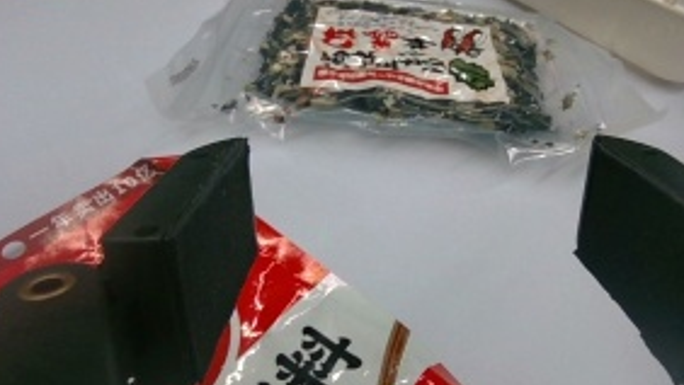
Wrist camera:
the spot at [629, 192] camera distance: 89mm
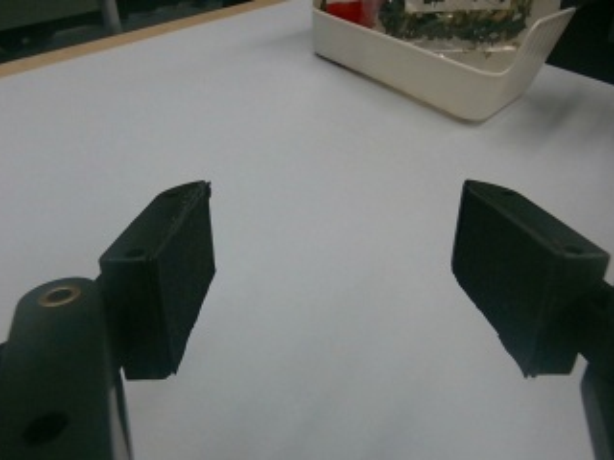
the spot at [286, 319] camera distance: 217mm
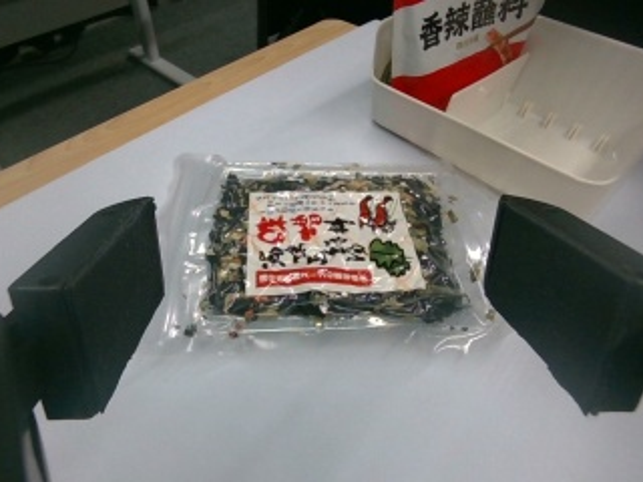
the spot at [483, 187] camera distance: 379mm
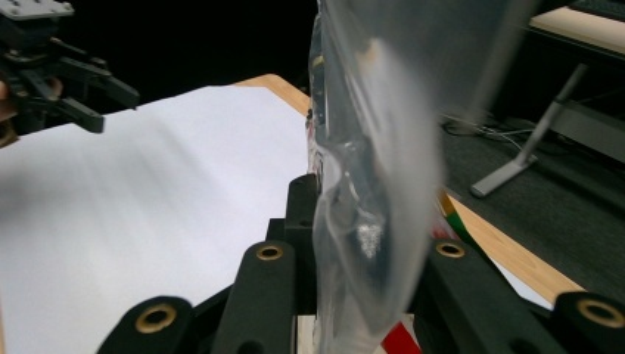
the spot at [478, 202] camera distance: 1442mm
